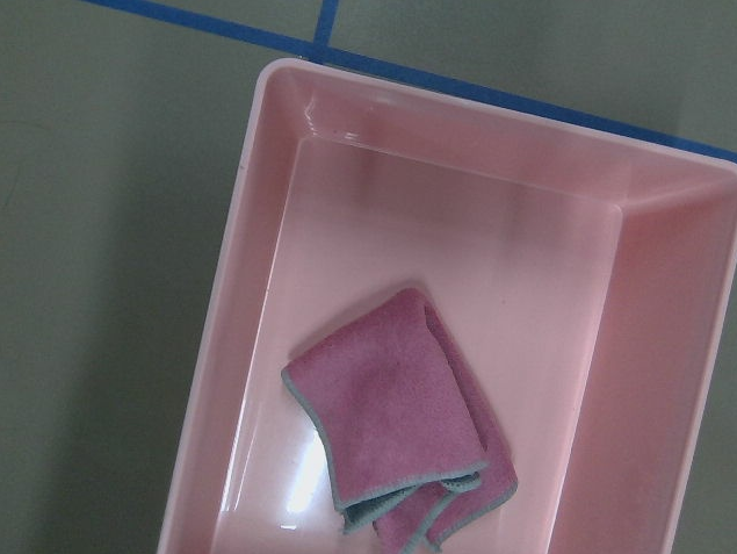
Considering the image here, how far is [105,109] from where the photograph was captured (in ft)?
1.12

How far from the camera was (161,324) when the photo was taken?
348 millimetres

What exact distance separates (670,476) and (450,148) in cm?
20.8

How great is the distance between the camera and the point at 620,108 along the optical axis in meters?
0.35

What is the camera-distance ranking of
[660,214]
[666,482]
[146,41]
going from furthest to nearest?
[146,41] → [660,214] → [666,482]

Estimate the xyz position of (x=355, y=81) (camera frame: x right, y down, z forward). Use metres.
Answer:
(-0.006, -0.091, 0.251)

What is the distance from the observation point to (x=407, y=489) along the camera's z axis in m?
0.32

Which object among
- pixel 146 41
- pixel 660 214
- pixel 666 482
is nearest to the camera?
pixel 666 482

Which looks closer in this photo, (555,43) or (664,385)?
(664,385)

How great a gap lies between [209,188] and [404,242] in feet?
0.43

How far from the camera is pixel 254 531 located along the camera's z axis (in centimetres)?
35.2

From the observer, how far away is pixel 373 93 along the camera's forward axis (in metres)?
0.26

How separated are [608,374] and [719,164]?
14.1 cm

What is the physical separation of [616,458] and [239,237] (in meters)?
0.25

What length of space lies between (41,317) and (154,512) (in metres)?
0.15

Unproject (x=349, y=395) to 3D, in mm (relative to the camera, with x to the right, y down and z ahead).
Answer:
(-11, 72, 326)

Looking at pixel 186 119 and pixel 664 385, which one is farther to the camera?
pixel 186 119

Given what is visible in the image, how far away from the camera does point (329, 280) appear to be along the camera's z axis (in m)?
0.35

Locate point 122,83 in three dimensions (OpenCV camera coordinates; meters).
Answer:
(-0.157, -0.124, 0.342)

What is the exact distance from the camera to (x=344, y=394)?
1.073 feet

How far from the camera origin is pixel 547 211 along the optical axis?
351 millimetres

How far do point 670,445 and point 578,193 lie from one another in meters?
0.16

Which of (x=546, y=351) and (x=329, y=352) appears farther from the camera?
(x=546, y=351)
